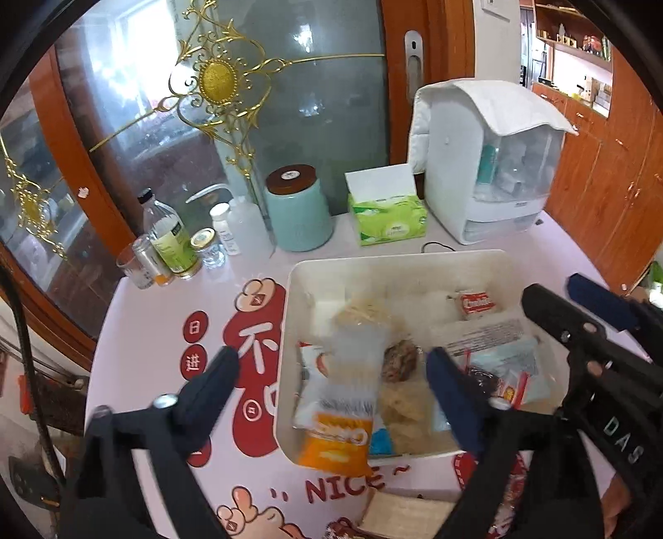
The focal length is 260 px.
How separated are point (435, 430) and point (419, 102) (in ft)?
1.491

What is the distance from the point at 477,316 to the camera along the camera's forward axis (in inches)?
11.87

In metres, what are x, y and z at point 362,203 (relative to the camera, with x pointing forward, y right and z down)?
(0.418, 0.055, -0.133)

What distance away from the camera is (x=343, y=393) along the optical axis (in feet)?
0.784

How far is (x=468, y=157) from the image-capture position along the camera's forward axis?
0.296 metres

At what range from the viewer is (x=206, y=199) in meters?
0.443

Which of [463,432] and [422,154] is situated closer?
[463,432]

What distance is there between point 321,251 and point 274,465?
0.347 m

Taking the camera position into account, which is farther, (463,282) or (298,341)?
(463,282)

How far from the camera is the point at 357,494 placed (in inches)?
8.28

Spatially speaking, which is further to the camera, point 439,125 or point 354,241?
point 354,241

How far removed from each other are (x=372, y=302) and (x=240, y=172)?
0.334 m

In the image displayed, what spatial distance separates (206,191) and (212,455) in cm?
36.2

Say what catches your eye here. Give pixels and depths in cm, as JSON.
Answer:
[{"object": "white bin", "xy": [397, 259], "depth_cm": 31.3}, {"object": "oat-bar packet", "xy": [343, 393], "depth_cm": 23.9}]

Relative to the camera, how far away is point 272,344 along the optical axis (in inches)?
13.64

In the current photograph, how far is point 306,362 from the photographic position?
286 millimetres

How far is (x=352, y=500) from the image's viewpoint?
0.673ft

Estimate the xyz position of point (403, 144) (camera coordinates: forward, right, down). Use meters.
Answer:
(0.433, 0.145, -0.269)
